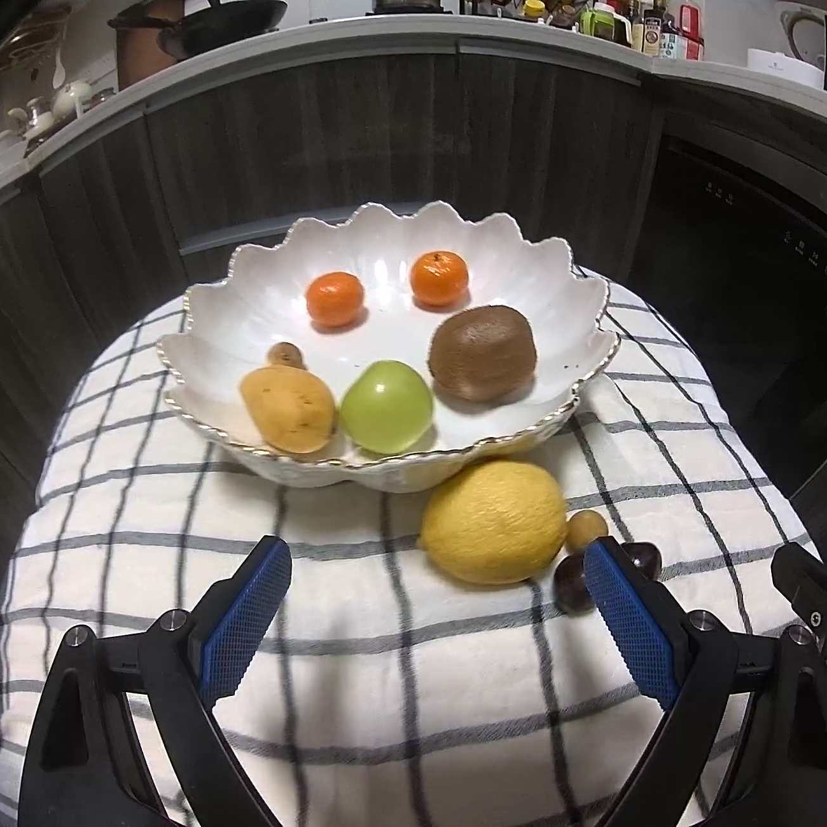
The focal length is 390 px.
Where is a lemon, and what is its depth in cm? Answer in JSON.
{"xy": [493, 523], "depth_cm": 14.6}
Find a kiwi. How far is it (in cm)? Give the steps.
Location: (482, 354)
Opposite edges: (429, 366), (534, 343)
Span in the image = √((534 - 429)² + (366 - 343)²) = 107 px
Actual span ≈ 6.2 cm
Depth = focal length × actual span / span in the image = 390 × 6.2 / 107 = 22.6 cm
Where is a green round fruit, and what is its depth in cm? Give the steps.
Location: (387, 409)
Opposite edges: (357, 443), (419, 374)
Span in the image = √((419 - 357)² + (443 - 374)²) = 93 px
Actual span ≈ 4.7 cm
Depth = focal length × actual span / span in the image = 390 × 4.7 / 93 = 19.7 cm
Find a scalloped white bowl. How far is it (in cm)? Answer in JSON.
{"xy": [256, 308], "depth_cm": 27.6}
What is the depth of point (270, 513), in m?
0.199
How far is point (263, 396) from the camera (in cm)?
18.5
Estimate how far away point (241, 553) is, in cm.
18.2
